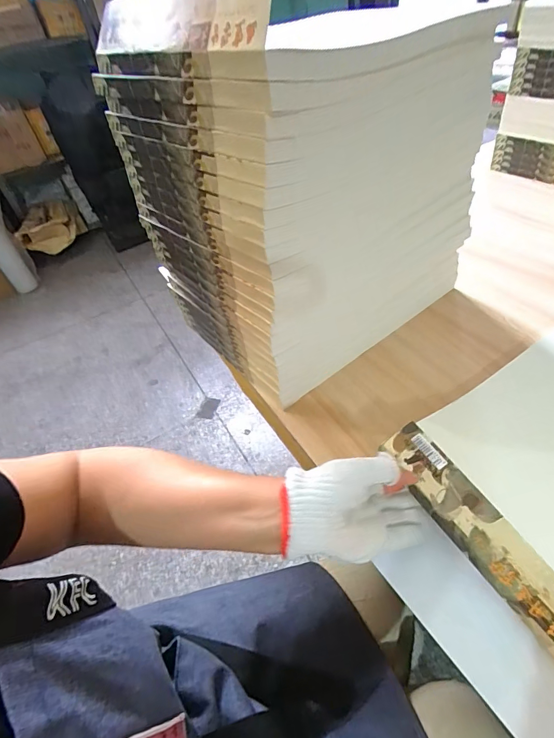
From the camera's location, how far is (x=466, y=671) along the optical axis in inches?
12.20

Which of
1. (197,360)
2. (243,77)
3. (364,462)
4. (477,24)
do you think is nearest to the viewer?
(243,77)

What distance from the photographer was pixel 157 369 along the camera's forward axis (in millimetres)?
1781

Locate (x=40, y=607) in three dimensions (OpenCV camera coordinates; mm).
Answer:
(-126, 128, 220)

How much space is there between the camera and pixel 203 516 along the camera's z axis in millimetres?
314

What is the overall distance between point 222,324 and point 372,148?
0.882 feet

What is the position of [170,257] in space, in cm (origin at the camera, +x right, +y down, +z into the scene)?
(-14.1, -14.9, 53.2)

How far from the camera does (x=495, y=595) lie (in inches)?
13.33

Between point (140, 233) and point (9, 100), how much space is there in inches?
34.26

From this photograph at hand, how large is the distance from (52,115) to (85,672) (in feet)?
8.94

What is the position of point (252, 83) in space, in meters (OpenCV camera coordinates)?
(-0.016, -0.198, 0.271)

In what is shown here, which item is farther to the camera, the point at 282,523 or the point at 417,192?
the point at 417,192

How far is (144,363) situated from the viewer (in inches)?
70.87

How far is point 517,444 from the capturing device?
42.0 centimetres

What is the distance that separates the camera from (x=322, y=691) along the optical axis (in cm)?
46.4

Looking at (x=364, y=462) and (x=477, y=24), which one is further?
(x=477, y=24)

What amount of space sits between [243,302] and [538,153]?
84.9 cm

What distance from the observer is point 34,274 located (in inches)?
93.27

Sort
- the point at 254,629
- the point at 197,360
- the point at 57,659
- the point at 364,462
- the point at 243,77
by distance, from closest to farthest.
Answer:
1. the point at 57,659
2. the point at 243,77
3. the point at 364,462
4. the point at 254,629
5. the point at 197,360

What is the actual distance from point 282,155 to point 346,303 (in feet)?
0.67

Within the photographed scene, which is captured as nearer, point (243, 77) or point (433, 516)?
point (243, 77)

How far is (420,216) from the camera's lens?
48.2 centimetres

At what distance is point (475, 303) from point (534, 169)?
51.4 cm
